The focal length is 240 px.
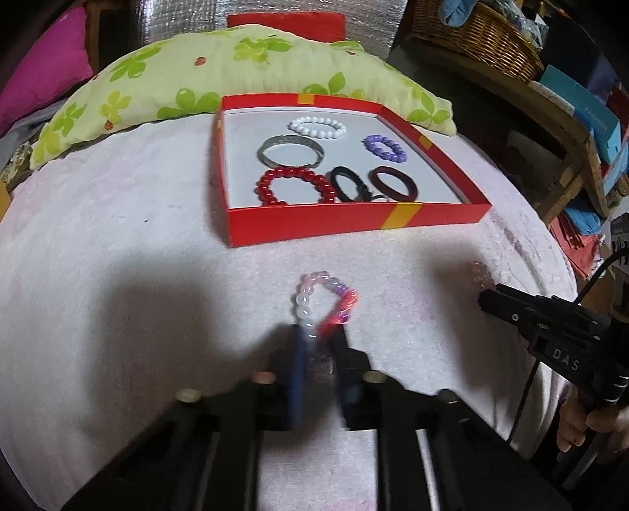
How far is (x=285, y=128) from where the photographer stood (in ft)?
0.836

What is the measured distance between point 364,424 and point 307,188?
0.170 meters

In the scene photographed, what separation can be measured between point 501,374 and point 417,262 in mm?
115

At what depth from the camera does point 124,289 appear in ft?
0.392

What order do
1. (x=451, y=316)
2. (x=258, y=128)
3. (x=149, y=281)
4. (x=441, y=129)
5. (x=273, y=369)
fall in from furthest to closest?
(x=441, y=129) > (x=258, y=128) > (x=451, y=316) > (x=149, y=281) > (x=273, y=369)

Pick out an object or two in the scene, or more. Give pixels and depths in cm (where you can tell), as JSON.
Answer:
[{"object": "white bead bracelet", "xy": [317, 128]}, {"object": "green flower pillow", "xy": [165, 86]}, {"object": "red box", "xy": [314, 226], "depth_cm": 15.5}, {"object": "black band", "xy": [349, 183]}, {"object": "red bead bracelet", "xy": [295, 185]}, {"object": "dark red band", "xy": [393, 182]}]

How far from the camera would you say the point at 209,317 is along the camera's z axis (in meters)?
0.124

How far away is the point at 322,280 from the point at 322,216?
0.131ft

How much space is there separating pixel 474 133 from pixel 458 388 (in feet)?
3.415

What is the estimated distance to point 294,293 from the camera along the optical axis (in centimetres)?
14.1

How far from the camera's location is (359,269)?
0.158m

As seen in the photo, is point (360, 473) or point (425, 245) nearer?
point (360, 473)

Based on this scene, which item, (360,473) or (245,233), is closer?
(360,473)

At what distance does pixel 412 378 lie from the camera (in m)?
0.122

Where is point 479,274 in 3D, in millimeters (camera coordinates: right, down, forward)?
(149, 4, 180)

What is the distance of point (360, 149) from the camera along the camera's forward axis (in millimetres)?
250

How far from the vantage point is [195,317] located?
4.80 inches

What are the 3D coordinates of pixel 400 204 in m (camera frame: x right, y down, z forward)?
(0.061, -0.046, 0.159)
